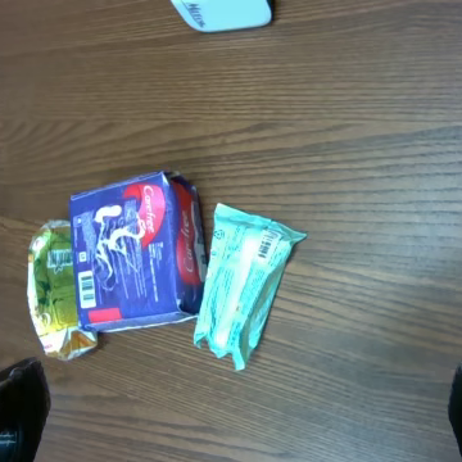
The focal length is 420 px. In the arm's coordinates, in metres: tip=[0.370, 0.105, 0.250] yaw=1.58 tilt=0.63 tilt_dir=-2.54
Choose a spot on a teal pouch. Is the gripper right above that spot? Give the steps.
Teal pouch: at (254, 241)
Spot straight below the gripper: (371, 297)
Error right in the image ≈ -0.093 m
Error up in the image ≈ 0.046 m
Image right, in the arm's axes = (cos(yaw), sin(yaw)) = (cos(1.58), sin(1.58)) = (-0.009, 1.000)
Image up, in the arm's axes = (-sin(yaw), cos(yaw)) = (-1.000, -0.009)
Move = error right · image right + error up · image up = -0.093 · (-0.009, 1.000) + 0.046 · (-1.000, -0.009) = (-0.045, -0.093) m
Target = tip + move = (0.370, 0.105) + (-0.045, -0.093) = (0.325, 0.012) m
Length of the move = √((-0.045)² + (-0.093)²) = 0.103 m
Lined up (within 0.02 m)? 0.103 ≥ 0.02, so no
